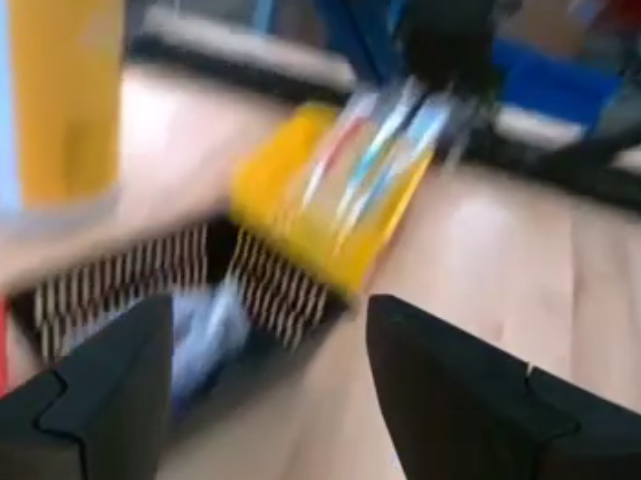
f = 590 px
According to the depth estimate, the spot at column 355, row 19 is 0.121 metres from the camera.
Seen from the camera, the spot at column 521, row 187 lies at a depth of 0.597 metres.
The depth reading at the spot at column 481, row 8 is 0.529 metres.
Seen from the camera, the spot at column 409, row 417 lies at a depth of 0.092 metres.
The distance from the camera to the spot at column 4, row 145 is 0.350 metres.
